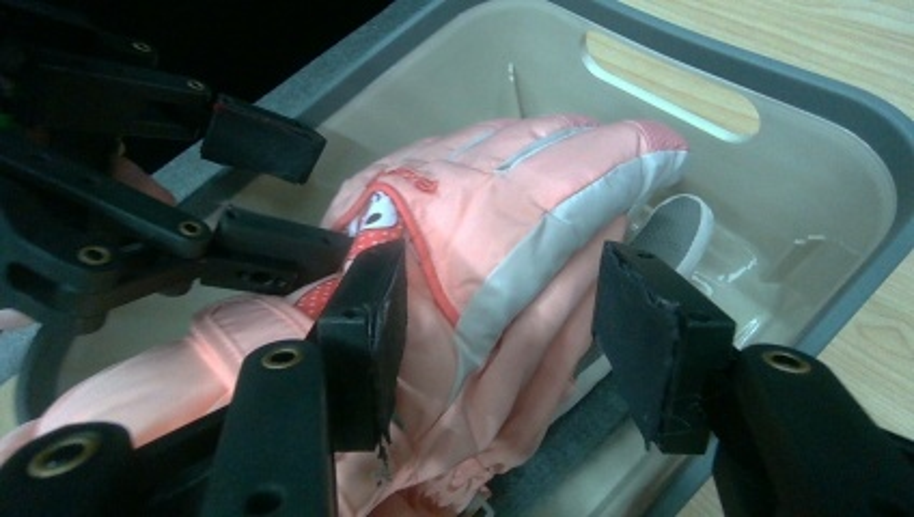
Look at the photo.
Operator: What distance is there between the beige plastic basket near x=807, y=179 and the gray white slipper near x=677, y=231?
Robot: 1.8 in
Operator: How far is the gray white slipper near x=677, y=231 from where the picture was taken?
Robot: 6.9 in
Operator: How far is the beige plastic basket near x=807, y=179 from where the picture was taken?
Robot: 6.5 in
